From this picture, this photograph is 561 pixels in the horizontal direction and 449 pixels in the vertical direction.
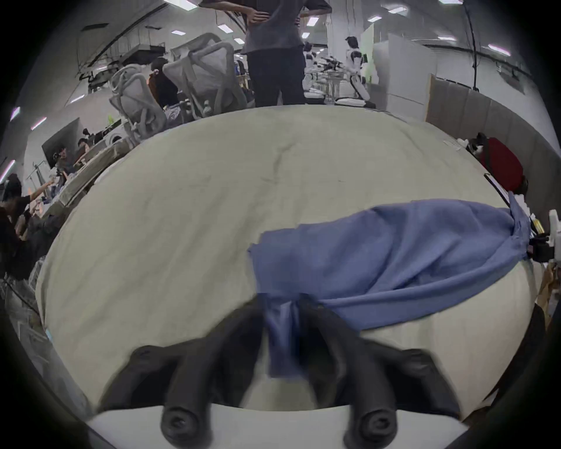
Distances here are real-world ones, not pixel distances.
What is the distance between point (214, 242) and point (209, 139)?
405mm

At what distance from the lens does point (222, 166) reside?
28.5 centimetres

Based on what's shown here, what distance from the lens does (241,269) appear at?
5.61 inches

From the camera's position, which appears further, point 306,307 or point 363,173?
point 363,173

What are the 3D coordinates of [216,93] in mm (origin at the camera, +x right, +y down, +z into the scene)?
(-436, -880, 835)

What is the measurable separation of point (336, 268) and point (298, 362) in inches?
2.93

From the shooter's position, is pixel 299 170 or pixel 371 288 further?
pixel 299 170

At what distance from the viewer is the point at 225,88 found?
823 mm

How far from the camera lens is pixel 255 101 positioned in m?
0.81

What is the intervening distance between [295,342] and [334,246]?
81 mm

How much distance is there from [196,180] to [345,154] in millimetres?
280

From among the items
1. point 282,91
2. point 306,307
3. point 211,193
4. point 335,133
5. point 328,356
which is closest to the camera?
point 328,356

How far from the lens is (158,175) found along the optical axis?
306 millimetres

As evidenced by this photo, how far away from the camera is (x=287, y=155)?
0.957 feet

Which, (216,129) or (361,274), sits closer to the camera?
(361,274)

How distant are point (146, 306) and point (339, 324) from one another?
170mm

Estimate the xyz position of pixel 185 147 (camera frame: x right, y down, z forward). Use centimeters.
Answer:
(-28.7, -23.4, 41.5)

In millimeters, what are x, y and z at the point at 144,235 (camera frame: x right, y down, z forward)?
(-189, 15, 180)

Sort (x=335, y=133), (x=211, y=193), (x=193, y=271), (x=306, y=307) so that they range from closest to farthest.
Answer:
1. (x=306, y=307)
2. (x=193, y=271)
3. (x=211, y=193)
4. (x=335, y=133)

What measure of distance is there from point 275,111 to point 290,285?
76.5cm

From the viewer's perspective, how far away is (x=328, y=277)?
11.8 cm

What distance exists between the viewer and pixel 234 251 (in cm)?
15.6

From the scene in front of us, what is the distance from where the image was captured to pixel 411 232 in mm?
128
